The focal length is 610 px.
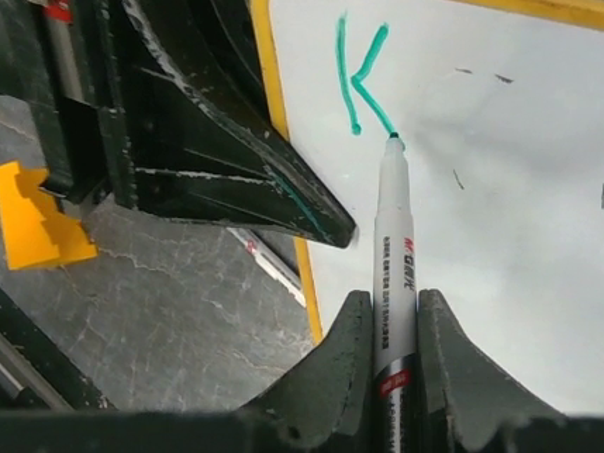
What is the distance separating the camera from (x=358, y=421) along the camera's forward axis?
0.254 feet

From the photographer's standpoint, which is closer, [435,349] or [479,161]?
[435,349]

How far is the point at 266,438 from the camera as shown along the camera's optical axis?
0.041 m

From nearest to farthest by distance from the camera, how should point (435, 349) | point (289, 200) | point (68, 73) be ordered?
1. point (435, 349)
2. point (68, 73)
3. point (289, 200)

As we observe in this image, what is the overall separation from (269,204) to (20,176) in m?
0.236

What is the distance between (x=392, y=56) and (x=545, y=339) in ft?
0.405

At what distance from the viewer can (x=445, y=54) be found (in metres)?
0.161

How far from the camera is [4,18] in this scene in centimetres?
18.5

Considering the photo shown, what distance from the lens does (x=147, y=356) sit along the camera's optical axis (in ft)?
1.288

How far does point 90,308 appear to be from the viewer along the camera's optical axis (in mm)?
411

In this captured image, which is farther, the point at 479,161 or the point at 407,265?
the point at 479,161

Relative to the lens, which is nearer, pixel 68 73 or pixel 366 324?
pixel 366 324

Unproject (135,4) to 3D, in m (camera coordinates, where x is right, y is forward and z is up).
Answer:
(-0.044, 0.177, 0.061)

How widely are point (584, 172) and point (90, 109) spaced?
6.19 inches

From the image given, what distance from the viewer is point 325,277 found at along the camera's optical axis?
10.19 inches

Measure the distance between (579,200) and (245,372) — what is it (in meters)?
0.243

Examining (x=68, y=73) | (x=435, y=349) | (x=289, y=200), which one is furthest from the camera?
(x=289, y=200)

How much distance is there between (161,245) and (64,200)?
168 millimetres

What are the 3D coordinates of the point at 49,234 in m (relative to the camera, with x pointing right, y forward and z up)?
(-0.147, 0.391, -0.005)

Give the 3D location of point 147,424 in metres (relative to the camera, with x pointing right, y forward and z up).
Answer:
(-0.009, 0.036, -0.011)

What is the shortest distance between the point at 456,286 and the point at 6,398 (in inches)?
13.24

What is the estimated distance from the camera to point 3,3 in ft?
0.597

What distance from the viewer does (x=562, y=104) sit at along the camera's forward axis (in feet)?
0.500
